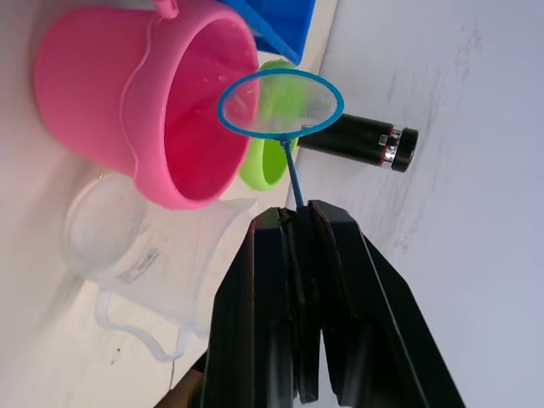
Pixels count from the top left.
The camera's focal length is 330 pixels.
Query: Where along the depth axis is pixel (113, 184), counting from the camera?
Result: 24.7 centimetres
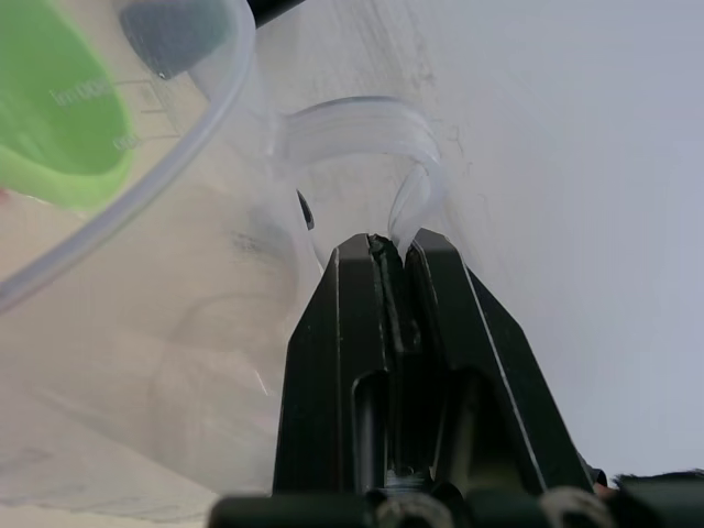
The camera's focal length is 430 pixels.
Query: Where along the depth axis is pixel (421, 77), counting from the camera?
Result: 66.9 centimetres
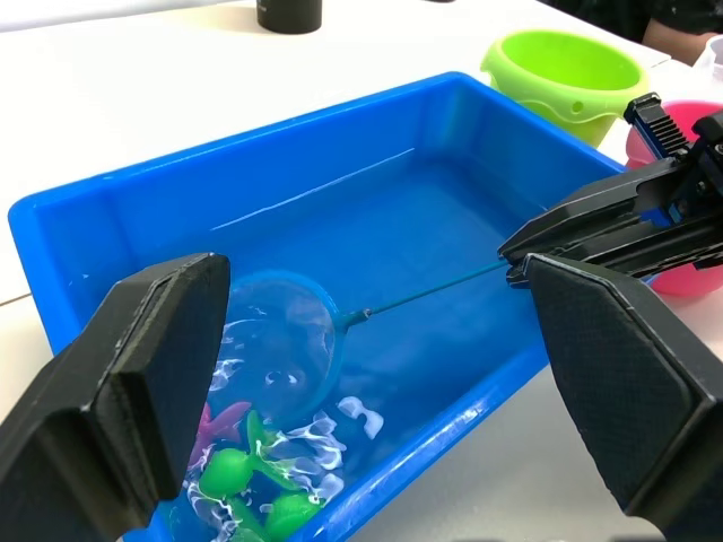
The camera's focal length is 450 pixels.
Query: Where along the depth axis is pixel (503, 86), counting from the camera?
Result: 32.9 centimetres
